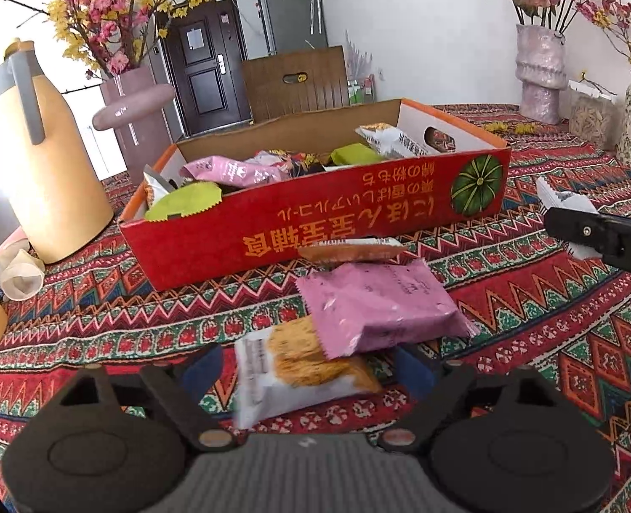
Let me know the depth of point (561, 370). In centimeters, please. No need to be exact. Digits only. 13
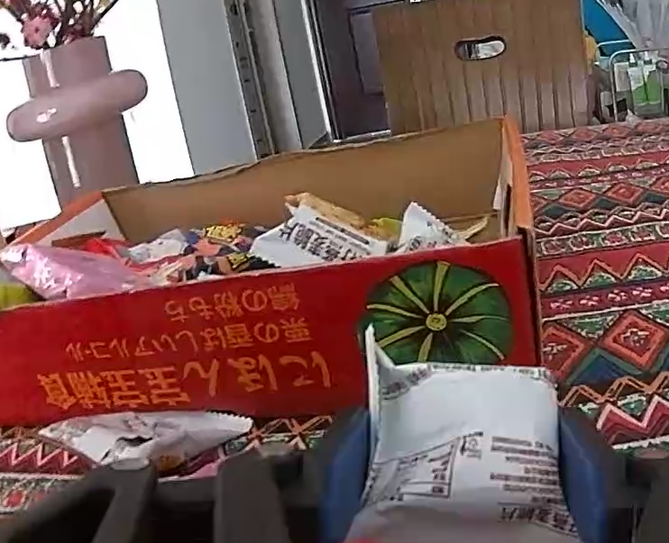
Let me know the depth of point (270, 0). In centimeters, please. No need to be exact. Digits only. 382
